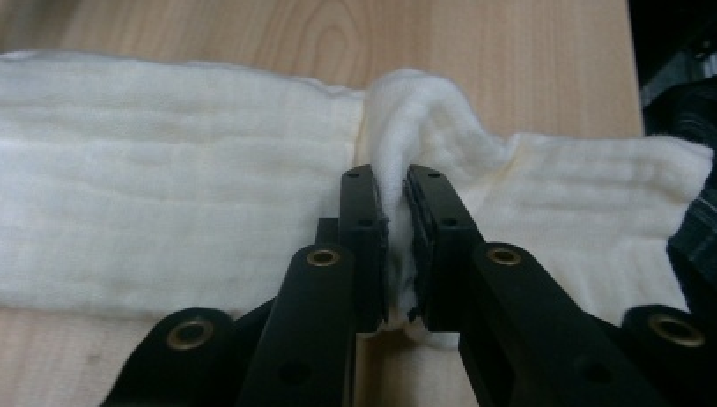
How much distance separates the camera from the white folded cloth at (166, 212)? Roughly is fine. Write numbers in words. ninety-three millimetres
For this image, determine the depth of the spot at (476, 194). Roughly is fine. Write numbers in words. one hundred five millimetres
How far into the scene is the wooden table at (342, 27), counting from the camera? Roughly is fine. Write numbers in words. one hundred thirty-three millimetres
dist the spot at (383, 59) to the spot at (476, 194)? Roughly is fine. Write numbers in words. fifty-nine millimetres
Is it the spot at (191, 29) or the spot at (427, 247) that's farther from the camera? the spot at (191, 29)
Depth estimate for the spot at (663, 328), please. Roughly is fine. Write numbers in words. fifty-eight millimetres
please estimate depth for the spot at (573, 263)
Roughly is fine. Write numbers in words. one hundred three millimetres
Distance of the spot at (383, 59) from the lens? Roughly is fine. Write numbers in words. one hundred thirty-one millimetres
